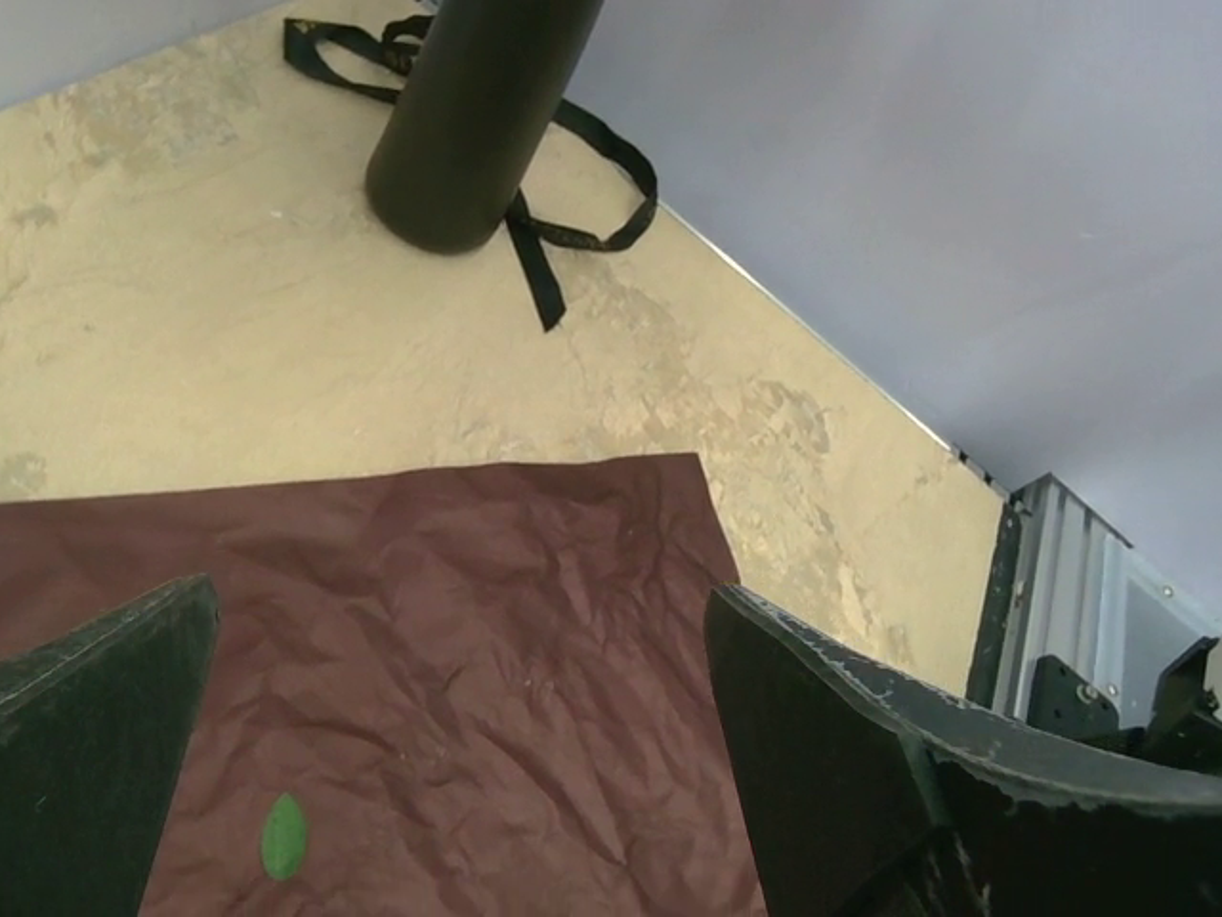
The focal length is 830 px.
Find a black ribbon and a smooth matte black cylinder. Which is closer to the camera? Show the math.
Black ribbon: at (390, 52), depth ≈ 63.9 cm
Smooth matte black cylinder: at (503, 46), depth ≈ 44.4 cm
Depths: 44.4 < 63.9
Closer to the camera: smooth matte black cylinder
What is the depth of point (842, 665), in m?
0.100
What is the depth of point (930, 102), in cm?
60.2
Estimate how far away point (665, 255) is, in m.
0.669
